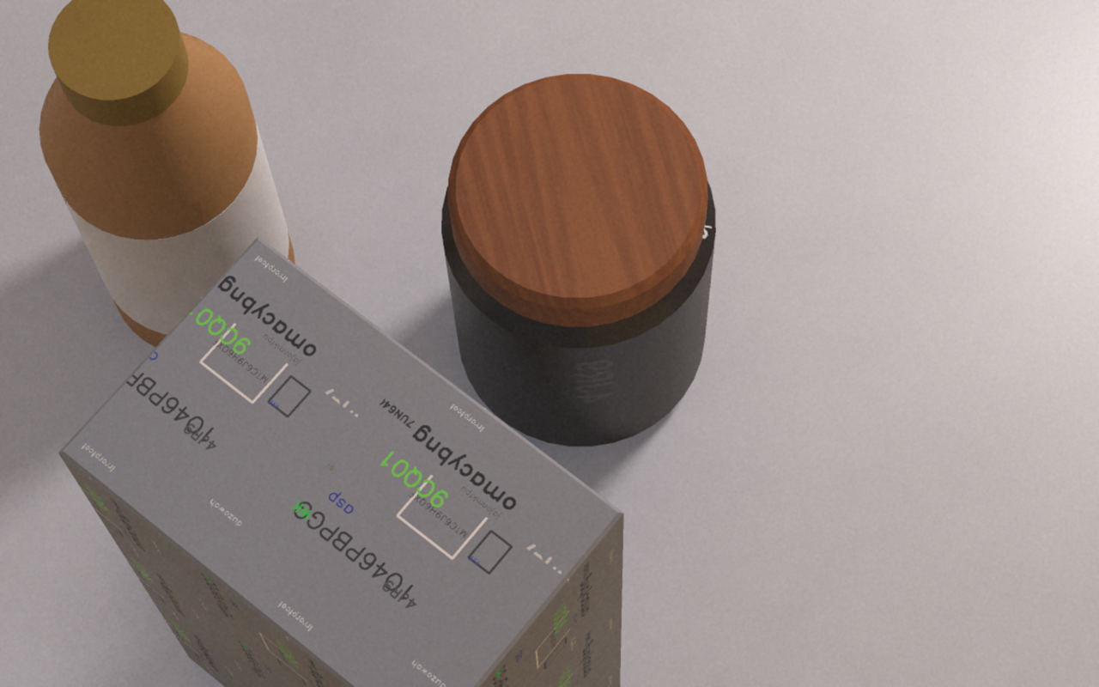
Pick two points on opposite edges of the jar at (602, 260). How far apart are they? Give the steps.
Real size ≈ 6.5 cm
Edge pixels: (446, 260), (713, 260)
Apparent size = 713 - 446 = 267 px
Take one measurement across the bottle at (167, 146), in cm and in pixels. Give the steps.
Real size ≈ 5.0 cm
Edge pixels: (62, 198), (250, 106)
Apparent size = sqrt((250 - 62)^2 + (198 - 106)^2) = 209 px
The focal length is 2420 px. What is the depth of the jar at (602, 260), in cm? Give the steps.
Distance = focal length * real size / apparent size = 2420 * 6.5 / 267 = 58.9 cm
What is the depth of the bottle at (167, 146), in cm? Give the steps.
Distance = focal length * real size / apparent size = 2420 * 5.0 / 209 = 57.9 cm
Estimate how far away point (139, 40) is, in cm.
55.0
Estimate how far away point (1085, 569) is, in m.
0.635
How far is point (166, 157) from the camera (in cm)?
56.8
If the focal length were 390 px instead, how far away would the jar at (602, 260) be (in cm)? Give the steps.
Distance = focal length * real size / apparent size = 390 * 6.5 / 267 = 9.5 cm
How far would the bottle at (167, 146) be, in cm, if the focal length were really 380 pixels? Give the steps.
Distance = focal length * real size / apparent size = 380 * 5.0 / 209 = 9.1 cm
